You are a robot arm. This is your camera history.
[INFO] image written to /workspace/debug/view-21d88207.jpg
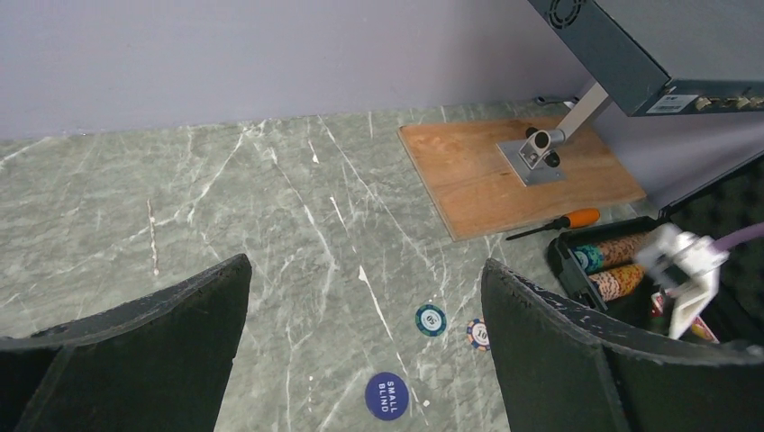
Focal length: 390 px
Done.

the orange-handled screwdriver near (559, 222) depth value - 24 inches
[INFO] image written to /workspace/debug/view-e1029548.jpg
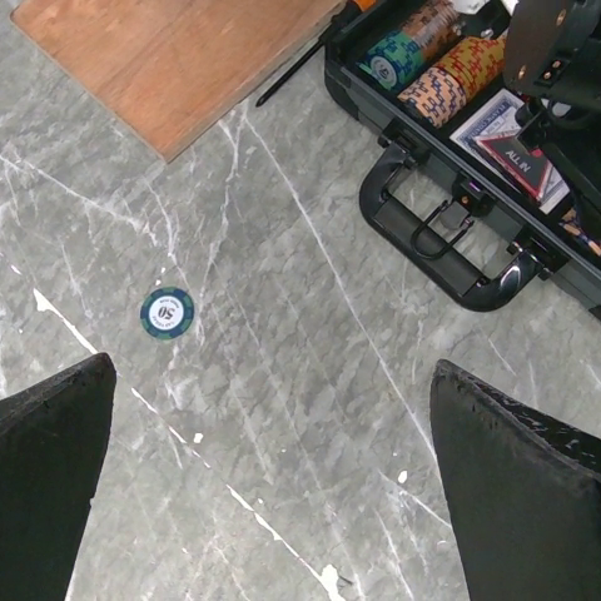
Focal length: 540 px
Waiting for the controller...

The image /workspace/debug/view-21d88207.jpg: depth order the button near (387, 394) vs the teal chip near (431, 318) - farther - The teal chip
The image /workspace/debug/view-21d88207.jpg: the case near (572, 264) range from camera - 21 inches
